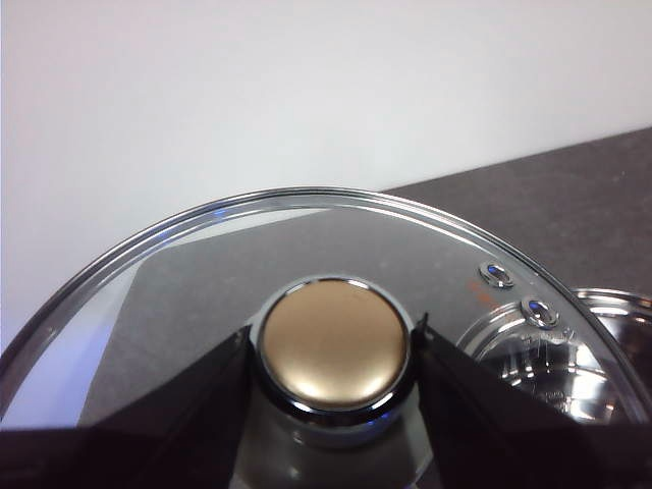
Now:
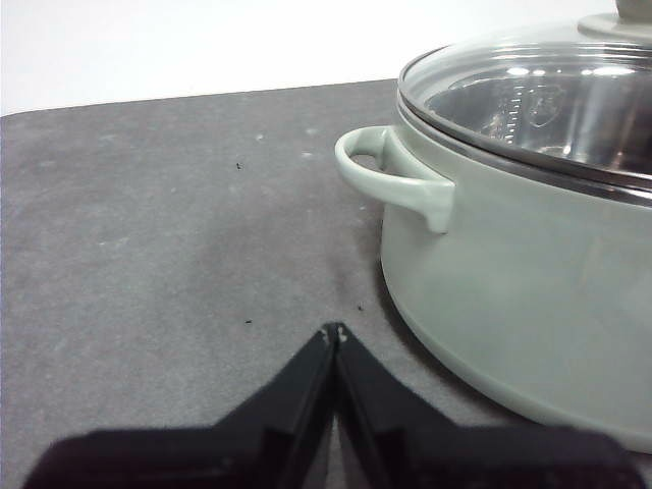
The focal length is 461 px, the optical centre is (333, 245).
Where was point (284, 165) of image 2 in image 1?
hidden
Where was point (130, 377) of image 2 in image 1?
out of view
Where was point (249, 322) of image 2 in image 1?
out of view
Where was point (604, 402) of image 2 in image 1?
out of view
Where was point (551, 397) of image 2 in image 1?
out of view
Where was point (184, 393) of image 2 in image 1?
out of view
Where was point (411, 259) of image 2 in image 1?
out of view
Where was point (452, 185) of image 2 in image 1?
out of view
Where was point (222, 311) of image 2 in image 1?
out of view
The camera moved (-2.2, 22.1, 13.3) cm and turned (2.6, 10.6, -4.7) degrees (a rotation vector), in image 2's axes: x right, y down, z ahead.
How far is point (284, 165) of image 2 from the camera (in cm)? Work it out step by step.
Match in image 1: hidden, so can't triangulate
Depth ≈ 49.4 cm
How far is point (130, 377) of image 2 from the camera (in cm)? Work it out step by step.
Match in image 1: out of view, so can't triangulate
Depth ≈ 26.5 cm
